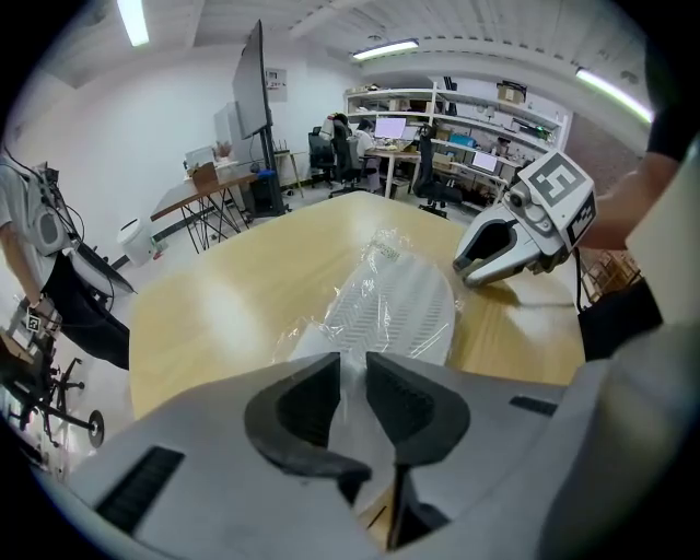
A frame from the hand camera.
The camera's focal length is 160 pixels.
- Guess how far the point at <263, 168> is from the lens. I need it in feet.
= 4.7
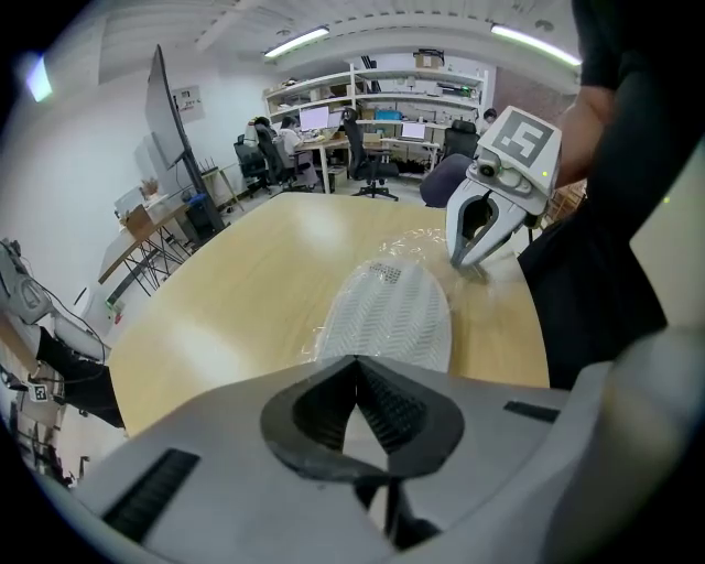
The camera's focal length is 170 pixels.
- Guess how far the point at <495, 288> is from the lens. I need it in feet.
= 0.6
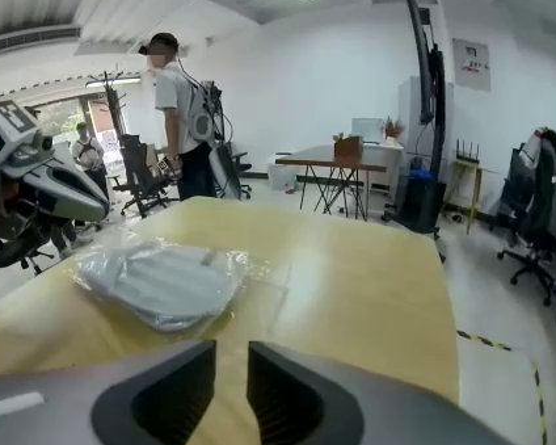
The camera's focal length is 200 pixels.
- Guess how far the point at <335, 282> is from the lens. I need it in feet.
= 0.8
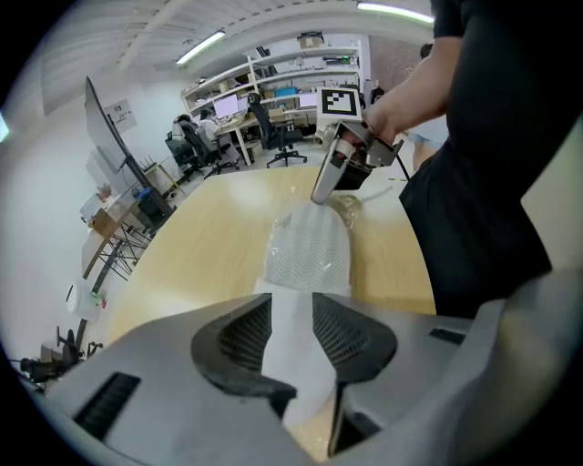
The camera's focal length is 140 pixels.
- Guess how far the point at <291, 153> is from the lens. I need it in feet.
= 7.1
